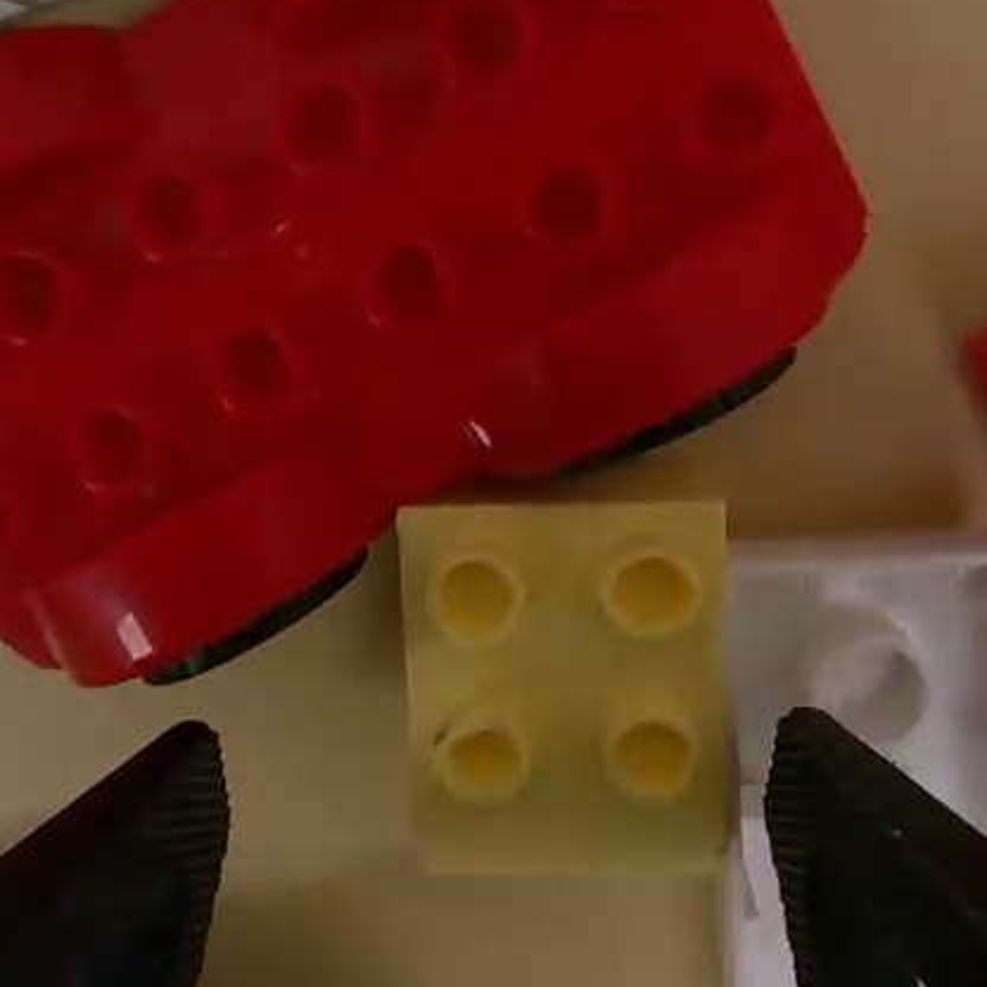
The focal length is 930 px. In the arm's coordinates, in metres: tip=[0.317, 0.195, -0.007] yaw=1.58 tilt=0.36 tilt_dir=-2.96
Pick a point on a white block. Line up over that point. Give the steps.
White block: at (905, 637)
Going straight down, the gripper lands at: (499, 767)
Offset right in the image ≈ 0.045 m
Offset up in the image ≈ 0.011 m
Image right, in the arm's axes = (cos(yaw), sin(yaw)) = (cos(1.58), sin(1.58)) = (-0.009, 1.000)
Image up, in the arm's axes = (-sin(yaw), cos(yaw)) = (-1.000, -0.009)
Move = offset right × image right + offset up × image up = 0.045 × (-0.009, 1.000) + 0.011 × (-1.000, -0.009) = (-0.011, 0.045) m
Target = tip + move = (0.317, 0.195) + (-0.011, 0.045) = (0.306, 0.240) m
Length of the move = √((-0.011)² + 0.045²) = 0.046 m
Lined up before the move (within 0.02 m)? 0.046 ≥ 0.02, so no
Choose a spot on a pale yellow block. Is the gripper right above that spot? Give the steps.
Pale yellow block: at (565, 684)
Going straight down, the gripper lands at: (499, 767)
Offset right in the image ≈ 0.007 m
Offset up in the image ≈ 0.010 m
Image right, in the arm's axes = (cos(yaw), sin(yaw)) = (cos(1.58), sin(1.58)) = (-0.009, 1.000)
Image up, in the arm's axes = (-sin(yaw), cos(yaw)) = (-1.000, -0.009)
Move = offset right × image right + offset up × image up = 0.007 × (-0.009, 1.000) + 0.010 × (-1.000, -0.009) = (-0.010, 0.007) m
Target = tip + move = (0.317, 0.195) + (-0.010, 0.007) = (0.307, 0.202) m
Length of the move = √((-0.010)² + 0.007²) = 0.012 m
Lined up (within 0.02 m)? 0.012 < 0.02, so yes
